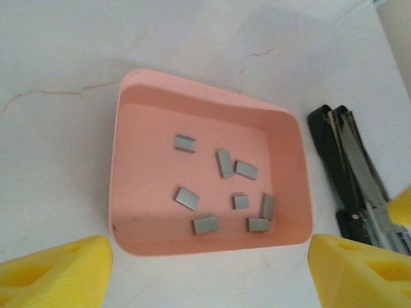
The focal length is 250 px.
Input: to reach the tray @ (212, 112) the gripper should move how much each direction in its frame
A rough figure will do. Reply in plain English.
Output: The fingertips will meet the tray @ (212, 112) after a gripper-frame move of 0 cm right, 0 cm up and 17 cm forward.
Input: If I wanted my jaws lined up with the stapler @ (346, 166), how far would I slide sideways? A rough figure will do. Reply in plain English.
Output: Taken left-right from the claw, the stapler @ (346, 166) is located 17 cm right.
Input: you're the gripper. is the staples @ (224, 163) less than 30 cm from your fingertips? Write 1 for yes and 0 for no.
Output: 1
